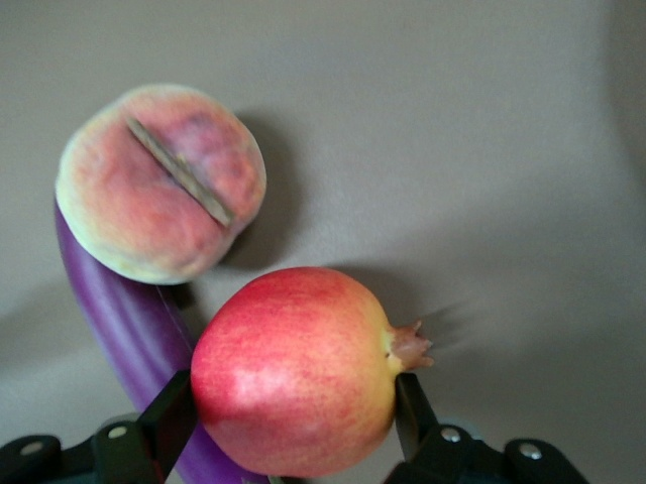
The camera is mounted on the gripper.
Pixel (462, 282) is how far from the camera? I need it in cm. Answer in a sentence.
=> Relative to the camera, pixel (462, 282) sits at a depth of 17.8 centimeters.
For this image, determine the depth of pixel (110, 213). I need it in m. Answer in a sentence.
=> From where the picture was taken, pixel (110, 213) is about 0.136 meters away.
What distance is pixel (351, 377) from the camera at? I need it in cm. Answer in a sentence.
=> Pixel (351, 377) is at a depth of 12.7 centimeters.
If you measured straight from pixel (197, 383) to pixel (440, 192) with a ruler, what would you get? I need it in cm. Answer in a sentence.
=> The distance separating pixel (197, 383) and pixel (440, 192) is roughly 13.0 centimeters.
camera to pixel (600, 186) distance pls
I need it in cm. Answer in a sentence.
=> Along the camera's viewing axis, pixel (600, 186) is 16.4 centimeters out.
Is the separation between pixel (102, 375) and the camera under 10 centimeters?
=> no
